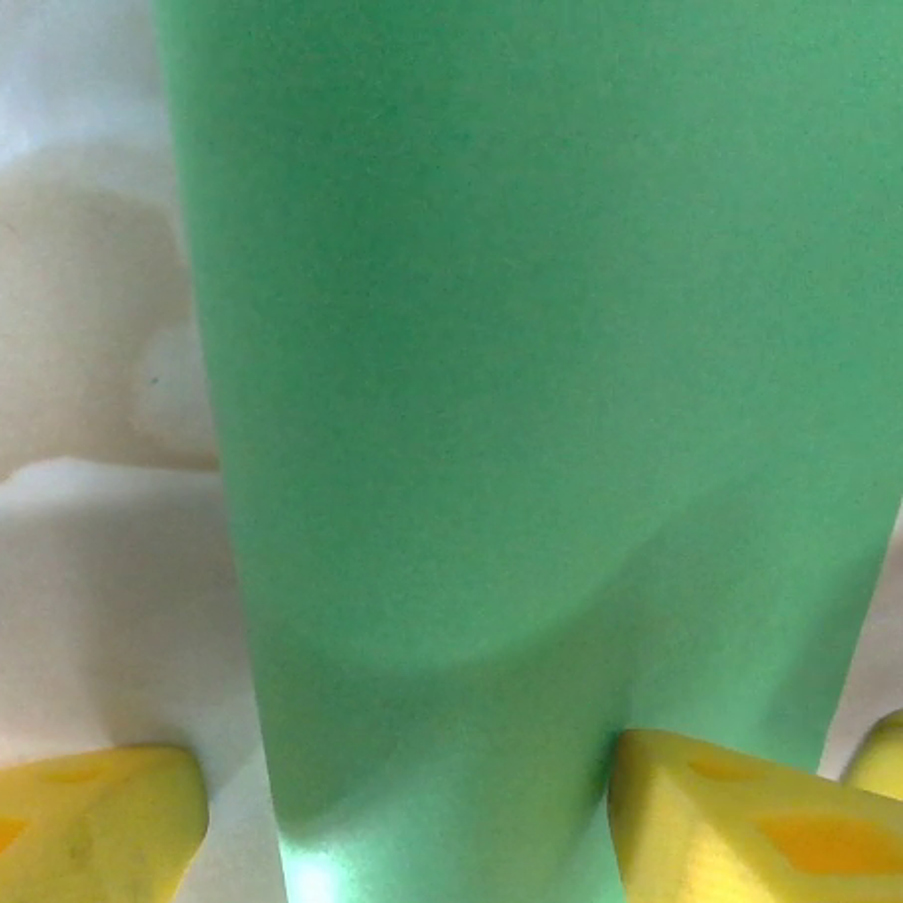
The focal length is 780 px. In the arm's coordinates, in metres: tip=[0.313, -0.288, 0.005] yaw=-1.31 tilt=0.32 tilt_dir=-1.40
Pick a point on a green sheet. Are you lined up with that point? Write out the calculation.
Green sheet: at (579, 287)
Going straight down, the gripper lands at: (390, 764)
Gap right in the picture ~ 0.014 m
Gap up in the picture ~ 0.058 m
Picture right, in the arm's axes = (cos(yaw), sin(yaw)) = (cos(-1.31), sin(-1.31)) = (0.258, -0.966)
Picture up, in the arm's axes = (-sin(yaw), cos(yaw)) = (0.966, 0.258)
Move = gap right * picture right + gap up * picture up = 0.014 * (0.258, -0.966) + 0.058 * (0.966, 0.258) = (0.060, 0.001) m
Target = tip + move = (0.313, -0.288) + (0.060, 0.001) = (0.373, -0.287) m
Length of the move = sqrt(0.060**2 + 0.001**2) = 0.060 m
Lined up (within 0.02 m)? 0.060 >= 0.02, so no
